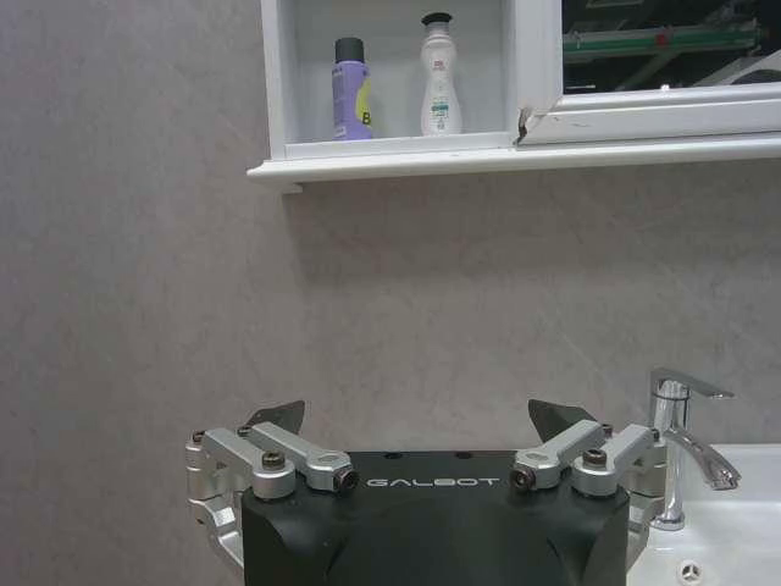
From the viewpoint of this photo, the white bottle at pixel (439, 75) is 55.8 centimeters away.
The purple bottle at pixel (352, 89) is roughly 3.7 centimeters across.
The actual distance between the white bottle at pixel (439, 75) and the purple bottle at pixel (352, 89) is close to 10.4 centimeters.
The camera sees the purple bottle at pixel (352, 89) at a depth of 55.4 centimeters.
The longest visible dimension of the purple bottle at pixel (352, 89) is 11.4 centimeters.
